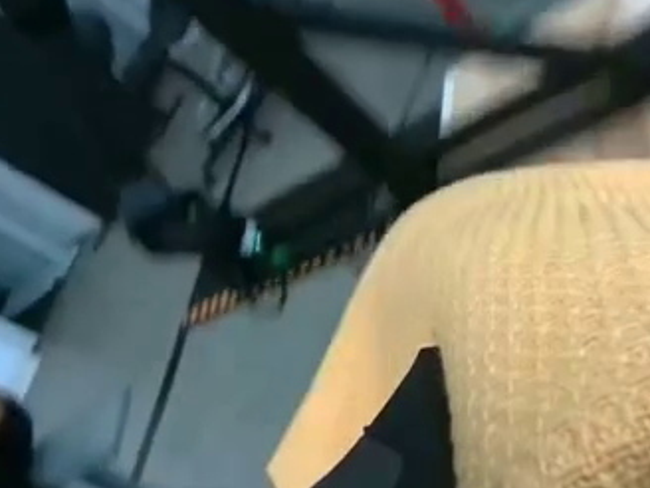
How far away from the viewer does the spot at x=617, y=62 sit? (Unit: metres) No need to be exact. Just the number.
0.44
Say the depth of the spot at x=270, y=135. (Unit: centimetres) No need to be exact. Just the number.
300
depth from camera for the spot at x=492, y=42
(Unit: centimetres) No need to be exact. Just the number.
46
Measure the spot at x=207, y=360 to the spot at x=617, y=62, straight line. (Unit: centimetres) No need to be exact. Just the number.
210
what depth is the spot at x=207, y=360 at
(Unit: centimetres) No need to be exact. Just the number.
238
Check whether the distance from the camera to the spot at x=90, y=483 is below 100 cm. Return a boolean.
True
